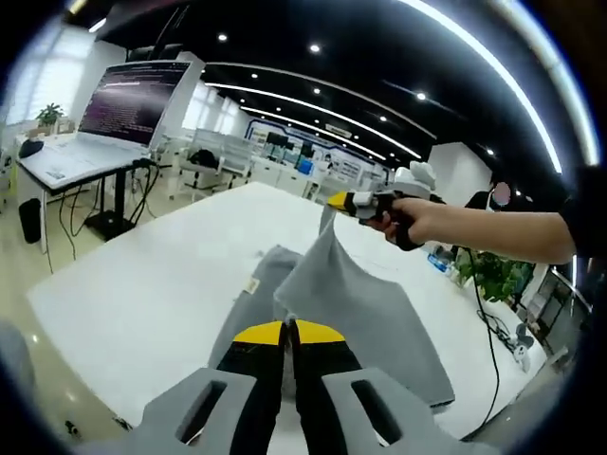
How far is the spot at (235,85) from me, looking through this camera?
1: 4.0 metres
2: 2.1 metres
1
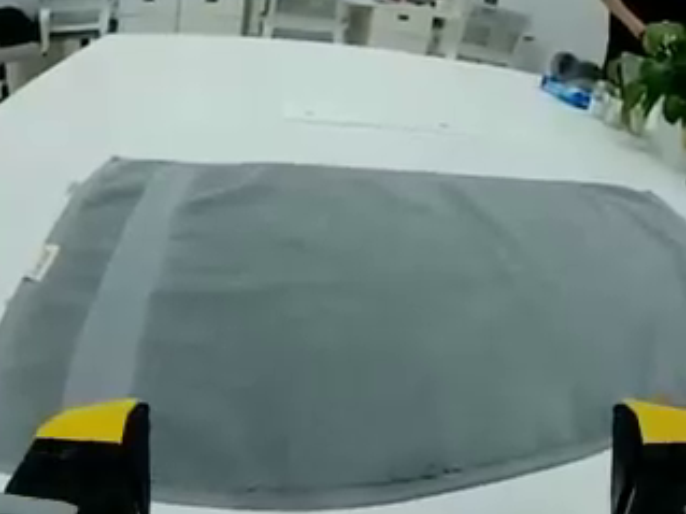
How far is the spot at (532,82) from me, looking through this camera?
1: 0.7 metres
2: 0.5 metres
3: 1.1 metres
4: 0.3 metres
3
